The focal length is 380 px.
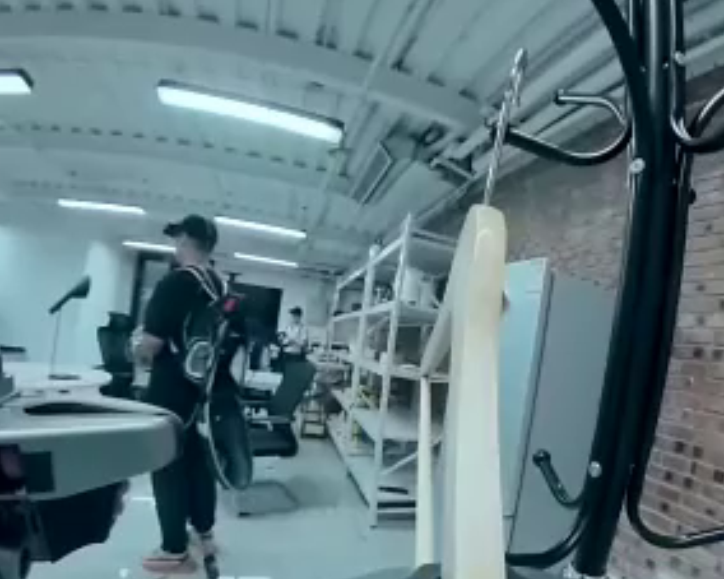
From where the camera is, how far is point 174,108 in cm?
323.5

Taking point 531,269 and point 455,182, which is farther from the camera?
point 455,182

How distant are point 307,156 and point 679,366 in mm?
3650

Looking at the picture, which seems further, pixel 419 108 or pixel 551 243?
pixel 419 108

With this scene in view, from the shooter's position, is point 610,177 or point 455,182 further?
point 455,182

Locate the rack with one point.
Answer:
(636,345)

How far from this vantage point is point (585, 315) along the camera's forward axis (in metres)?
1.15

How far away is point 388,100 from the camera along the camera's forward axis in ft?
7.80

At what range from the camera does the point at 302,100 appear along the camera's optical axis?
292.9 cm

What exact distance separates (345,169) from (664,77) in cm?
393.1

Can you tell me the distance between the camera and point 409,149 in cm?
295.6

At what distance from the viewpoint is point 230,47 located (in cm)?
219.7

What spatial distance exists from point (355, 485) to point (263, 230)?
11.213 ft

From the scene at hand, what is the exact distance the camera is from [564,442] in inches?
43.69

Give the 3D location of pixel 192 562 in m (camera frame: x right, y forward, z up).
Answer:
(-0.883, 1.563, -1.229)

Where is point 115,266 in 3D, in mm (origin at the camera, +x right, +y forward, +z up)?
(-3688, 5693, 432)

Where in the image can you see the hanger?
(477, 552)

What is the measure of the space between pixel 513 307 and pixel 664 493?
35.73 inches

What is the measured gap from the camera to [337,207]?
4.53 meters
